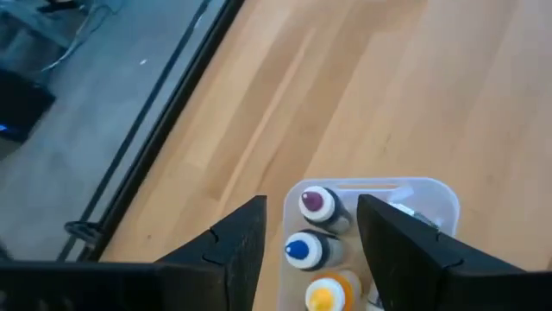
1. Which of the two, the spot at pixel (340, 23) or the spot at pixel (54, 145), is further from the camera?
spot at pixel (54, 145)
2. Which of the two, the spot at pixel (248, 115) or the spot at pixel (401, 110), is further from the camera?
spot at pixel (248, 115)
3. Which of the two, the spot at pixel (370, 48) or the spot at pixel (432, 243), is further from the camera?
spot at pixel (370, 48)
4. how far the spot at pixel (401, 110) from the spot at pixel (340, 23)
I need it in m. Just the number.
0.161
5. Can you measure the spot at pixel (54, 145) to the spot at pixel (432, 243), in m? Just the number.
2.686
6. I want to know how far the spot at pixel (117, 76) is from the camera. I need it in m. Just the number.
2.095
